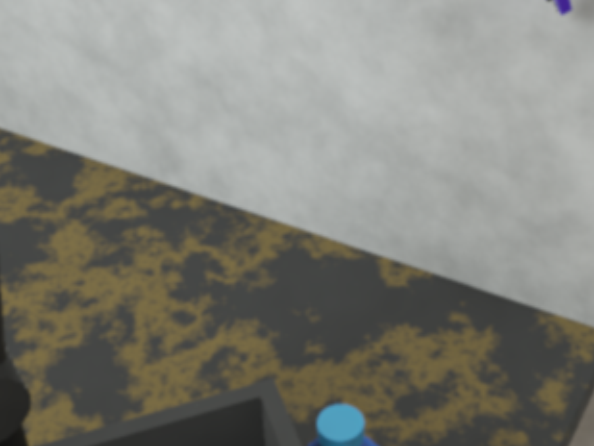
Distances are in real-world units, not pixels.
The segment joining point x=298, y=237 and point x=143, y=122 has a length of 20.8 cm.
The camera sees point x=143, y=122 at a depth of 111.4 cm.
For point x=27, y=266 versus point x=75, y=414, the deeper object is point x=27, y=266.
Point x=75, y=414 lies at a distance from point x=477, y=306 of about 37.0 cm.
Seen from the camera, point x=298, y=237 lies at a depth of 106.9 cm.
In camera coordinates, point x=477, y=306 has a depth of 97.7 cm.
